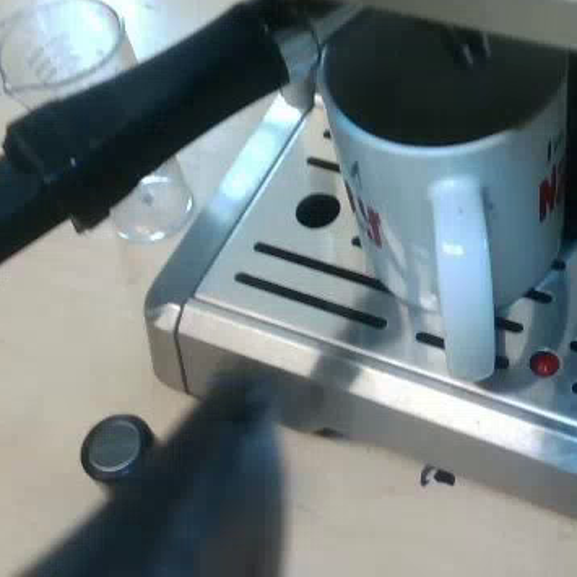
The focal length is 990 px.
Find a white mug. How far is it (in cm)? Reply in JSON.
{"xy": [442, 179], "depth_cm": 30.5}
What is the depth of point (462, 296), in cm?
29.2
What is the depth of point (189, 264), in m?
0.402
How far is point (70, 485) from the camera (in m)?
0.408
